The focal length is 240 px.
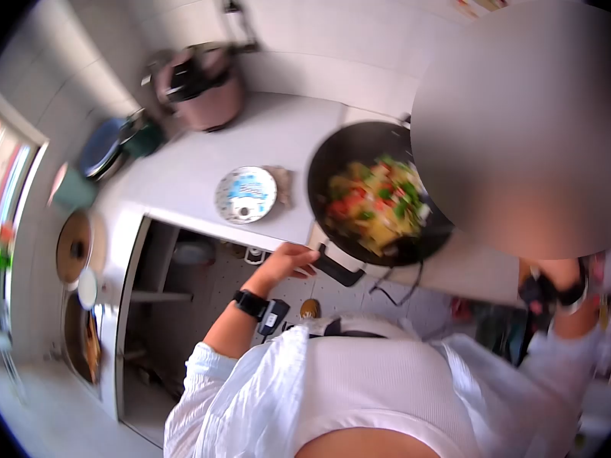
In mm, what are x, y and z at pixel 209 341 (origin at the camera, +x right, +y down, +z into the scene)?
(-164, 189, 341)

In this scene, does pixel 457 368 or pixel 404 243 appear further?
pixel 404 243

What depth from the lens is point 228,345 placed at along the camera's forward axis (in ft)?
1.104

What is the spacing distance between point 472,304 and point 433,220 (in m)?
0.984

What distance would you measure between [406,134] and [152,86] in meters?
0.859

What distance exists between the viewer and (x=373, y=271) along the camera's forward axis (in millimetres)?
1205

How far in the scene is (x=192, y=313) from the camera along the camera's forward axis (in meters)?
1.292

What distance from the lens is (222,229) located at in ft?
2.286

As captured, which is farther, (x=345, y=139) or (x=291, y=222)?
(x=291, y=222)

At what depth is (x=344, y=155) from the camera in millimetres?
601

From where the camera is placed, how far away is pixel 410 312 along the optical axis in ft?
3.916

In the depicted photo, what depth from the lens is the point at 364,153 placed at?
59.1 centimetres

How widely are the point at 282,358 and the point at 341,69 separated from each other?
0.784m

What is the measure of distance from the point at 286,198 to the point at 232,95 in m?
0.403

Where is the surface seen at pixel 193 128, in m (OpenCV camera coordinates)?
(-0.408, -0.366, 0.728)

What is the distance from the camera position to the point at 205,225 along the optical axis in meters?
0.704

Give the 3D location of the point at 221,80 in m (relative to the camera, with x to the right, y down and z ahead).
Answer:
(-0.259, -0.456, 0.580)

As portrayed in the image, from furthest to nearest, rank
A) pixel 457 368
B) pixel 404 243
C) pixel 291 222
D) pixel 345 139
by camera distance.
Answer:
pixel 291 222, pixel 345 139, pixel 404 243, pixel 457 368

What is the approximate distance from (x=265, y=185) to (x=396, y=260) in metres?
0.416

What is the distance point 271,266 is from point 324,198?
24.1 centimetres

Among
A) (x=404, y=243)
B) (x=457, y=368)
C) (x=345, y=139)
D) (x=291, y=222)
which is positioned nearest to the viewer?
(x=457, y=368)

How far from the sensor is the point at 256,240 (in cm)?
69.7

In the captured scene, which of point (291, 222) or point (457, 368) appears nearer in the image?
point (457, 368)
